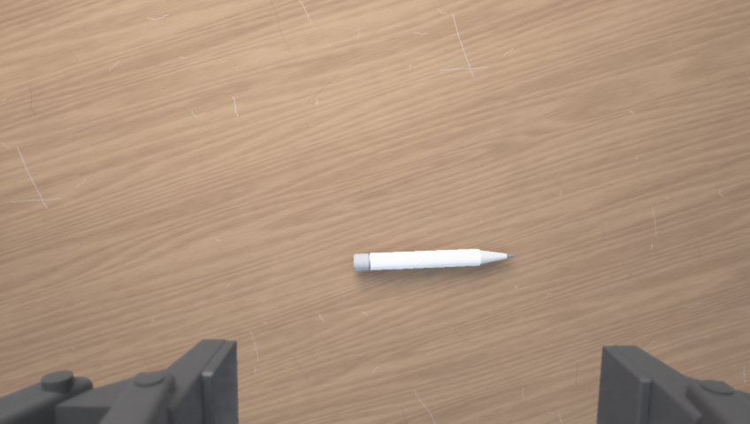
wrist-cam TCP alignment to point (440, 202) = 26 millimeters right and 20 millimeters up.
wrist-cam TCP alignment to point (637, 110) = 132 millimeters right and 70 millimeters up.
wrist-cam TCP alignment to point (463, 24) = 36 millimeters right and 113 millimeters up.
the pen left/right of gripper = Right.
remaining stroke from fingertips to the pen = 159 millimeters.
